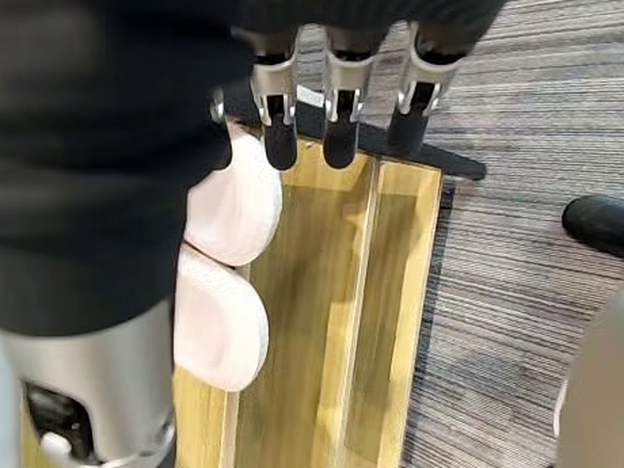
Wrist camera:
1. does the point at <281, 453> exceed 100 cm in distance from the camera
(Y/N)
N
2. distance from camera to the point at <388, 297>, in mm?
about 605 mm
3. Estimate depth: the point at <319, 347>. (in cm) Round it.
about 45 cm
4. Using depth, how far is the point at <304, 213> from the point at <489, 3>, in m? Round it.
about 0.38 m
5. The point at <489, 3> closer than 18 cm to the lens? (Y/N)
Y
